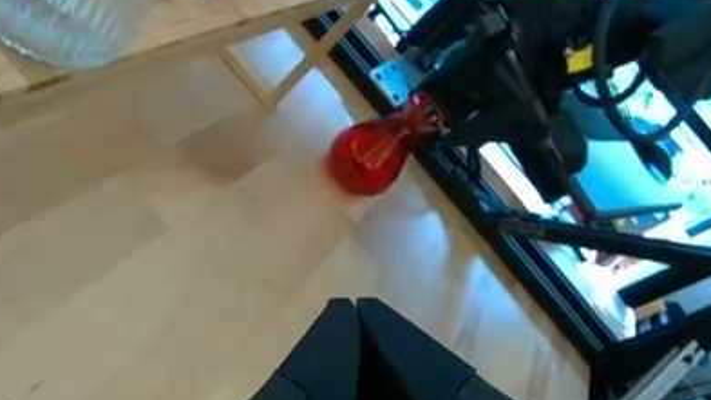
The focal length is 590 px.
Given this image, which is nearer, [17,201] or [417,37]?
[17,201]

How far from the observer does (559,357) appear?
677 mm

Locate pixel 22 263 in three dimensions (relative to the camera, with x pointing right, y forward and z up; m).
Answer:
(-0.175, 0.289, -0.033)

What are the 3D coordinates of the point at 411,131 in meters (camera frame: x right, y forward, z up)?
(0.049, 0.539, 0.062)

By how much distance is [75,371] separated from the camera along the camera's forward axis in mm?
278

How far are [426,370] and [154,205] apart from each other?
331 millimetres

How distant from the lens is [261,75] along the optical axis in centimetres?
55.1

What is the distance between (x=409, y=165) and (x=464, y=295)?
159 millimetres

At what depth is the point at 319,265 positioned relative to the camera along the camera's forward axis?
0.46 metres

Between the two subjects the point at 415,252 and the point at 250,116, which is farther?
the point at 415,252

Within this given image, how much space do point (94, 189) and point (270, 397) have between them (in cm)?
32.1

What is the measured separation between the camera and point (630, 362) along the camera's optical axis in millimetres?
700

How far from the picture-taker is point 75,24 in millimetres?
147

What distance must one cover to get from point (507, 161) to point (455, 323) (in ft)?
1.26

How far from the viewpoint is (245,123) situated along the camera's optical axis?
19.44 inches

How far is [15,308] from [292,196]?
0.25 metres

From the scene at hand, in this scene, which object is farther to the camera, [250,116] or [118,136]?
[250,116]

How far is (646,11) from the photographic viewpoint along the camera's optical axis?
1.464ft

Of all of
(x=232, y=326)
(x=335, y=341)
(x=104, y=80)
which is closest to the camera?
(x=335, y=341)

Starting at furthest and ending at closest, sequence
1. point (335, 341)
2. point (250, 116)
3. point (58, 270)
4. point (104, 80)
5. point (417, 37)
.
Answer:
1. point (417, 37)
2. point (250, 116)
3. point (58, 270)
4. point (104, 80)
5. point (335, 341)

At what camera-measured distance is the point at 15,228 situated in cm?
29.6

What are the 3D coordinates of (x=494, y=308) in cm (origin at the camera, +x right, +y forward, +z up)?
(14.4, 62.8, -11.4)

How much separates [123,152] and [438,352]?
34.5cm
